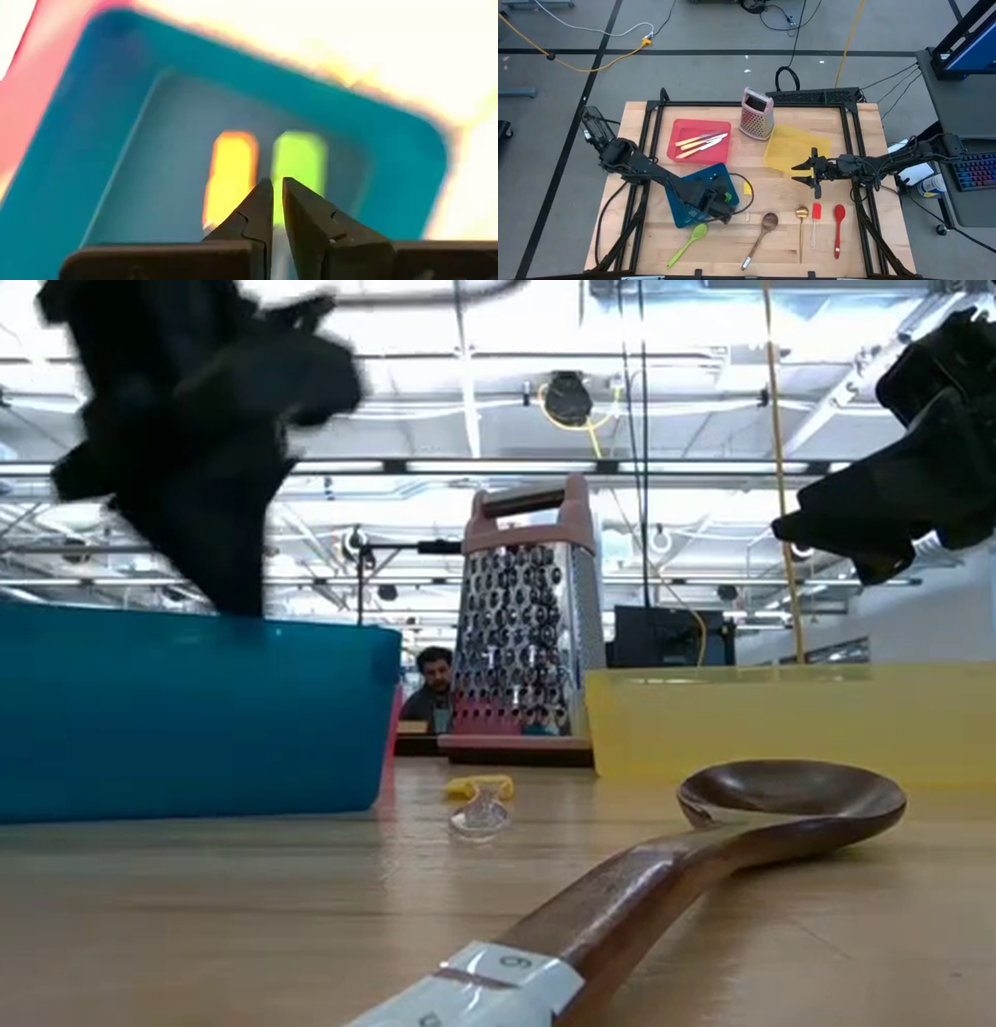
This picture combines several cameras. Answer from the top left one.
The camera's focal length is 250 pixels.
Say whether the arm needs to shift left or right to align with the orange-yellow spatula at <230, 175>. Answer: Should be left.
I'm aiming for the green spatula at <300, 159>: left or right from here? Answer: That's right.
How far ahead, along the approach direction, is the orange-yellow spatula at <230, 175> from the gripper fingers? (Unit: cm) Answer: Roughly 5.3 centimetres.
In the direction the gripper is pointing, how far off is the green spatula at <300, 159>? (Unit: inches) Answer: 2.3 inches forward.
